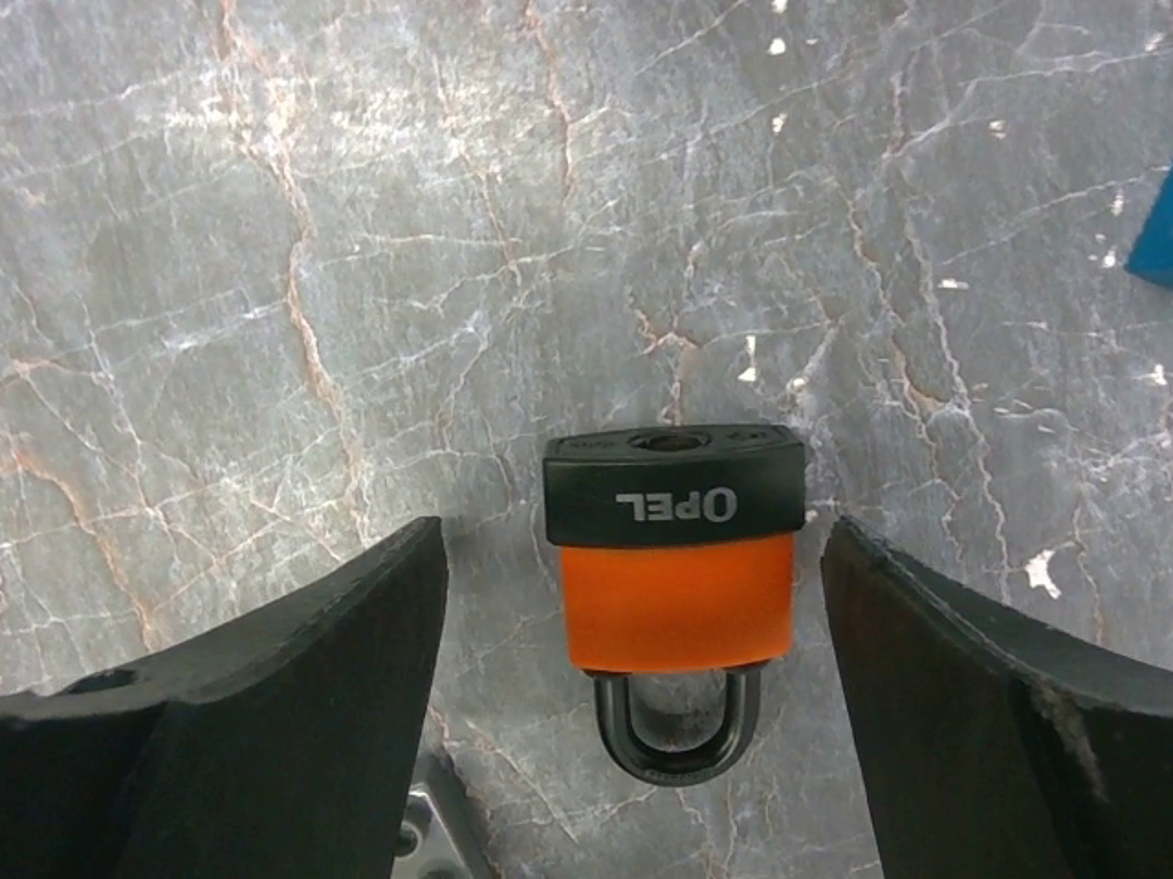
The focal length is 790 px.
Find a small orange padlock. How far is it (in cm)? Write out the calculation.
Location: (671, 499)
Edge pixels: (563, 605), (790, 605)
Apparent size = 790 - 563 = 227 px
Physical size: about 4.0 cm
Depth = focal length * physical size / apparent size = 790 * 4.0 / 227 = 13.9 cm
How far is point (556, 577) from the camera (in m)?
0.159
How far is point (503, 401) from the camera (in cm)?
15.3
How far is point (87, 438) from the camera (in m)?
0.150
